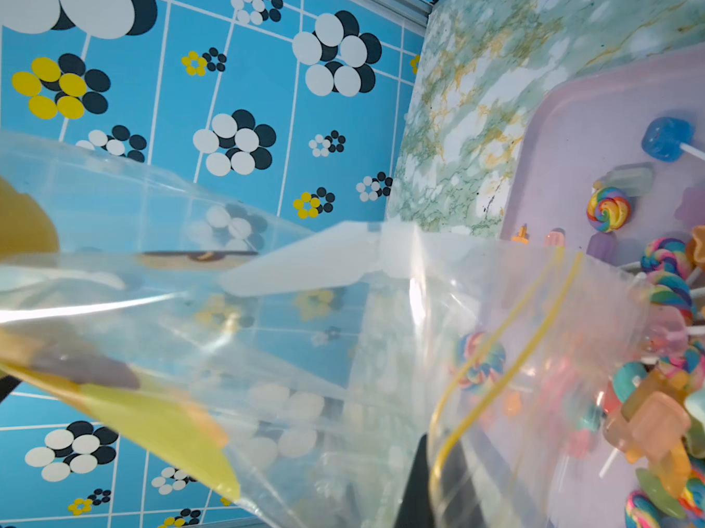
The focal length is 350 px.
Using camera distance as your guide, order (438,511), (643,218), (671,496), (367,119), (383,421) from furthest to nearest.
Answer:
(367,119) → (643,218) → (671,496) → (383,421) → (438,511)

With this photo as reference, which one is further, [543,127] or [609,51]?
[543,127]

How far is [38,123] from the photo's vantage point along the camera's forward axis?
0.573 meters

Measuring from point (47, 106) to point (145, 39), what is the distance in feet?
0.499

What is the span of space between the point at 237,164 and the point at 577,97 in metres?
0.538

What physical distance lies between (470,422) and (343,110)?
0.631 meters

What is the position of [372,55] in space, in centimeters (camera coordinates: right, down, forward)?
(4.0, -35.0, 62.1)

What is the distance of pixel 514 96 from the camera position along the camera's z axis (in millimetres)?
295

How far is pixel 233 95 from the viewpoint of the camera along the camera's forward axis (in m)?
0.602

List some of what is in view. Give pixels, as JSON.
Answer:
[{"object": "ziploc bag", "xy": [286, 328]}]

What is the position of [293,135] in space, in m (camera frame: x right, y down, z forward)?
(-0.095, -0.210, 0.635)

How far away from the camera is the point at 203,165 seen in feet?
2.042

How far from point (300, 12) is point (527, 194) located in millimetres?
514

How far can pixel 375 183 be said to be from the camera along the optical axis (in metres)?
0.686

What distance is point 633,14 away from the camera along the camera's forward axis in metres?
0.186

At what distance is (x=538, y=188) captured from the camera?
24.3 cm

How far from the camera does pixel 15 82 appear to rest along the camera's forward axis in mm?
556

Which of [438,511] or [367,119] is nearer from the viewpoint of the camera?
[438,511]
